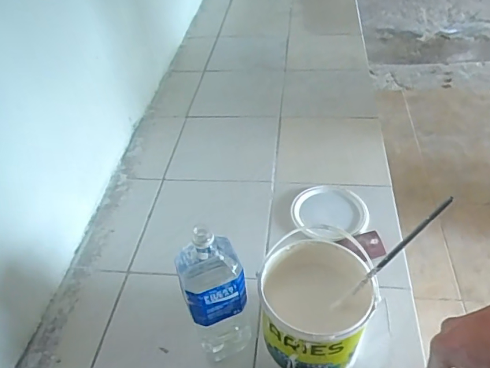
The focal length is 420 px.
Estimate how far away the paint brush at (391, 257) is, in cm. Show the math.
Opposite edges: (334, 308), (453, 198)
Physical size parallel to the image plane ≈ 24.3 cm
Size in pixels = √((453 - 334)² + (308 - 198)²) = 162 px
Depth = focal length · physical size / size in pixels = 420 · 24.3 / 162 = 63.0 cm
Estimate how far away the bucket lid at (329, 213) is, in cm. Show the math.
Opposite edges: (291, 203), (369, 214)
Physical size parallel to the image plane ≈ 18.9 cm
Size in pixels = √((369 - 291)² + (214 - 203)²) = 79 px
Depth = focal length · physical size / size in pixels = 420 · 18.9 / 79 = 100.5 cm
